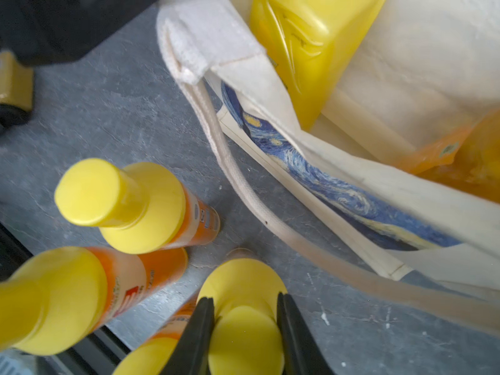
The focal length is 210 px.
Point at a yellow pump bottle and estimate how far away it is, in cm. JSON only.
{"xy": [74, 287], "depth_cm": 11.4}
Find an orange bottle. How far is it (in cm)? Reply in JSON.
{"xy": [491, 160], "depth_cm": 14.5}
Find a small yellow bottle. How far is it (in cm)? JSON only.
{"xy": [134, 201], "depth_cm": 10.0}
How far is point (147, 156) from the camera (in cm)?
34.7
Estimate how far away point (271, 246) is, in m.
0.313
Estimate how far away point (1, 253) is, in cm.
31.2
